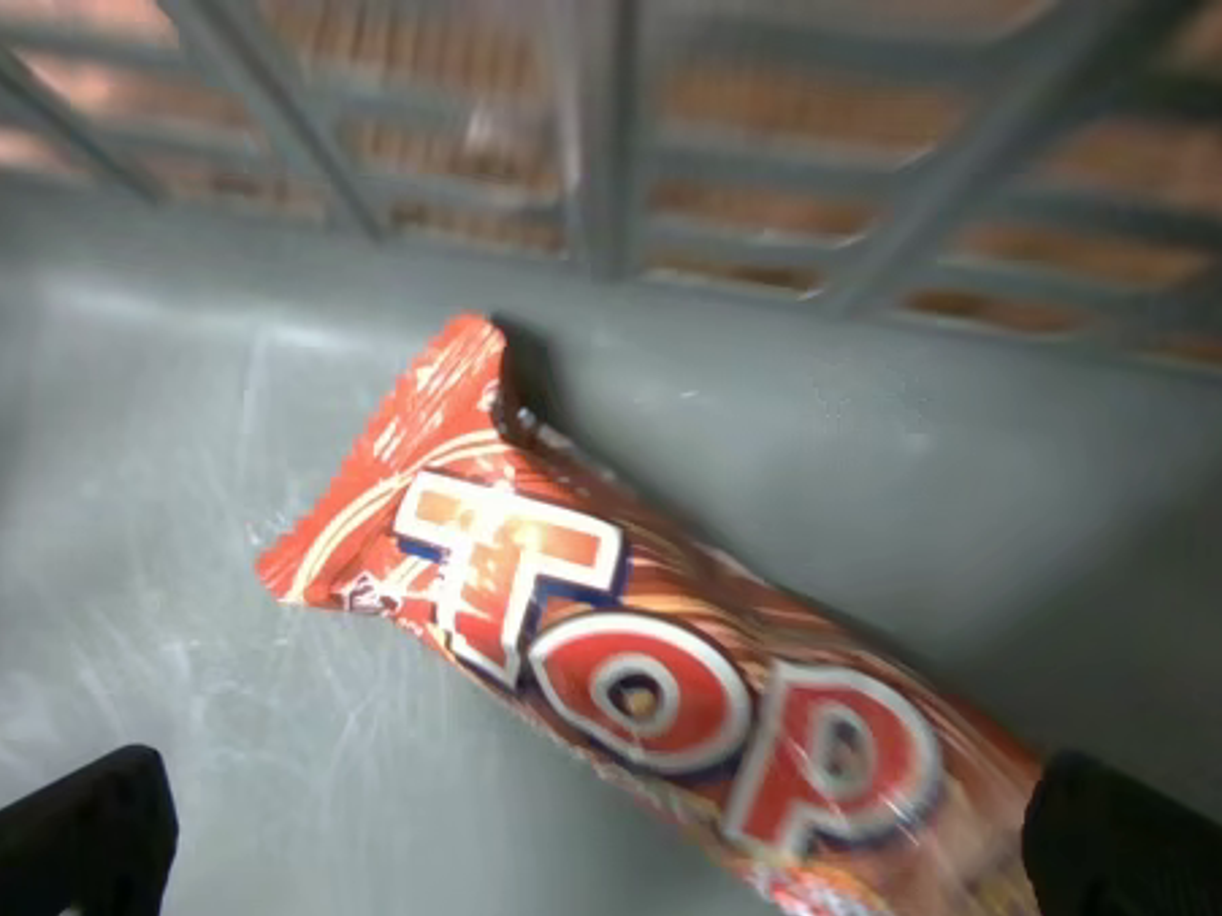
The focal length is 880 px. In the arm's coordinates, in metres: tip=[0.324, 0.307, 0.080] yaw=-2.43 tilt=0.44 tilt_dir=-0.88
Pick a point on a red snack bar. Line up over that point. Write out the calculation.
Red snack bar: pixel (646, 678)
Spot straight below the gripper: (587, 717)
Offset right in the image ≈ 0.008 m
Offset up in the image ≈ 0.006 m
Image right, in the arm's axes = (cos(yaw), sin(yaw)) = (cos(-2.43), sin(-2.43)) = (-0.757, -0.653)
Image up, in the arm's axes = (-sin(yaw), cos(yaw)) = (0.653, -0.757)
Move = offset right · image right + offset up · image up = 0.008 · (-0.757, -0.653) + 0.006 · (0.653, -0.757) = (-0.002, -0.010) m
Goal = tip + move = (0.324, 0.307) + (-0.002, -0.010) = (0.322, 0.297) m
Distance to move = √((-0.002)² + (-0.010)²) = 0.010 m
Lined up before moving (within 0.02 m)? 0.010 < 0.02, so yes
